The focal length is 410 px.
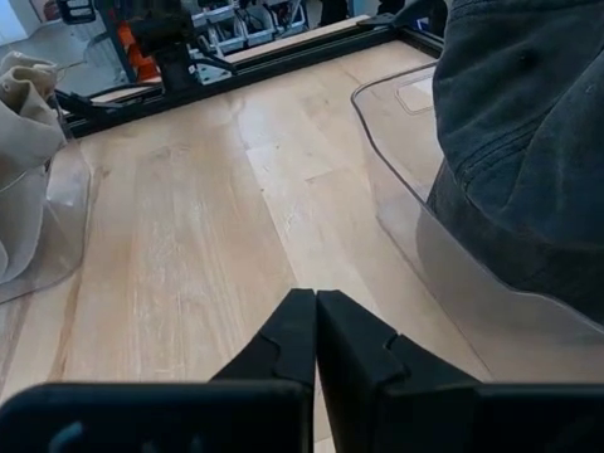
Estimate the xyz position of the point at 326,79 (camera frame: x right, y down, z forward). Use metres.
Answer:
(0.036, -0.222, 0.620)

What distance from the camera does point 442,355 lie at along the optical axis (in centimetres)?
25.4

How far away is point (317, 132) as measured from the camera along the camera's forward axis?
49.7cm

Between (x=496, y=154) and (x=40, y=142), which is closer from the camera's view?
(x=496, y=154)

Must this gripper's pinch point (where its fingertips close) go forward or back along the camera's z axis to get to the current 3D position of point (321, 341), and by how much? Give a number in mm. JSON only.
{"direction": "back", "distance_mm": 20}

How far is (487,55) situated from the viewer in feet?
0.69

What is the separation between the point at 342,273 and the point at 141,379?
165mm

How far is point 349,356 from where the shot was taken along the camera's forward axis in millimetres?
72

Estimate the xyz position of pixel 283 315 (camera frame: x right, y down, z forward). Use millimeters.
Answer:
(-4, 18, 84)

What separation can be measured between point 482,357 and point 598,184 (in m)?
0.13

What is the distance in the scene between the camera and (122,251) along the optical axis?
386 millimetres

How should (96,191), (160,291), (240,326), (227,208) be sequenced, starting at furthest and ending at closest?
(96,191), (227,208), (160,291), (240,326)

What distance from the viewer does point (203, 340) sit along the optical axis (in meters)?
0.29

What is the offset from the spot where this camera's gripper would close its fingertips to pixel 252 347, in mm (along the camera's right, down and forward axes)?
(-12, 1, -41)

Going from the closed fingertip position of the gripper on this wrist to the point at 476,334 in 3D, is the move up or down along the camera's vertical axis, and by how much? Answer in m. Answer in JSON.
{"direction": "down", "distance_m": 0.048}

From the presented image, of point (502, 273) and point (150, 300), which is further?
point (150, 300)

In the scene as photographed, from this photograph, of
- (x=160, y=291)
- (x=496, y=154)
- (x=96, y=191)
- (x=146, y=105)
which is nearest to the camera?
(x=496, y=154)

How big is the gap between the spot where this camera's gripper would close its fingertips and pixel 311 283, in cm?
20.7

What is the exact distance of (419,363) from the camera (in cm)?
6.6

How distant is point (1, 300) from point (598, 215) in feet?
1.46

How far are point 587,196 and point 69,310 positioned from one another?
36.5cm

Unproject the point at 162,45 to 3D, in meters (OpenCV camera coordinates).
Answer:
(-0.209, -0.270, 0.595)

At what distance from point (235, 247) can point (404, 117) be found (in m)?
0.18

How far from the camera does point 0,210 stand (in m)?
0.32

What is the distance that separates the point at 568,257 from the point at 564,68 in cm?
9.1

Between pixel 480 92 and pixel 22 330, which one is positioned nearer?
pixel 480 92

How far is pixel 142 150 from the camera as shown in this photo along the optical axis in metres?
0.55
